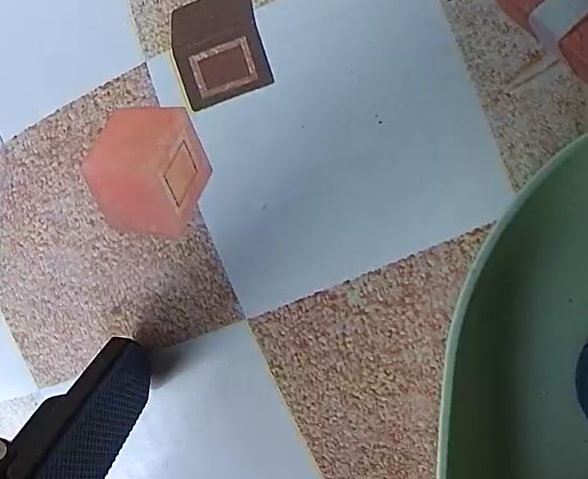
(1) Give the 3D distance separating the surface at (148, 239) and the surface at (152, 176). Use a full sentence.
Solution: The Euclidean distance from the surface at (148, 239) to the surface at (152, 176) measures 0.8 inches.
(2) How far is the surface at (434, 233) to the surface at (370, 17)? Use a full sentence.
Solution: Going straight from the surface at (434, 233) to the surface at (370, 17) covers 2.8 inches.
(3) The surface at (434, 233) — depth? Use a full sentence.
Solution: Seen from the camera, the surface at (434, 233) lies at a depth of 6.0 inches.
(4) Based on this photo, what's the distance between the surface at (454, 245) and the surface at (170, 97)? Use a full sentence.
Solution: Measured point to point, the surface at (454, 245) and the surface at (170, 97) are 4.0 inches apart.
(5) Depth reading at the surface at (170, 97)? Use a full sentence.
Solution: Seen from the camera, the surface at (170, 97) lies at a depth of 6.1 inches.
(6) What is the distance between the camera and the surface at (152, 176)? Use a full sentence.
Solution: Judging by eye, the surface at (152, 176) is 6.2 inches from the camera.
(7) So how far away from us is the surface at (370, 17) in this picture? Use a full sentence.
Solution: The surface at (370, 17) appears at a camera distance of 5.7 inches.
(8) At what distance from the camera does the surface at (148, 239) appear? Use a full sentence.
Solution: Measured from the camera, the surface at (148, 239) is 6.4 inches away.
